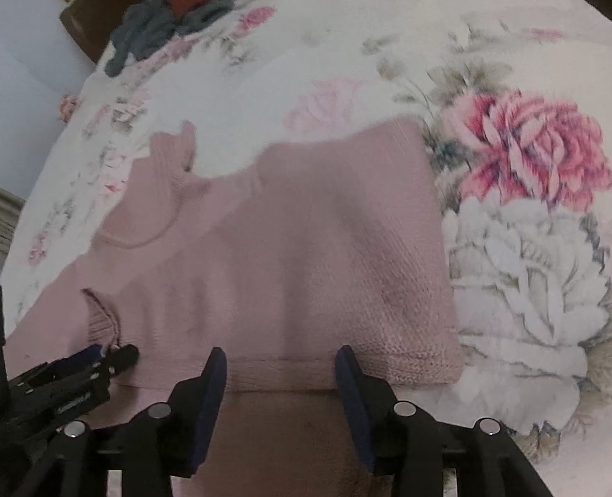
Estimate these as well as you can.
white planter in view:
false
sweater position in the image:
<305, 248>
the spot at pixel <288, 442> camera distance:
12.7 cm
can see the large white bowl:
false
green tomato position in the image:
green tomato not found
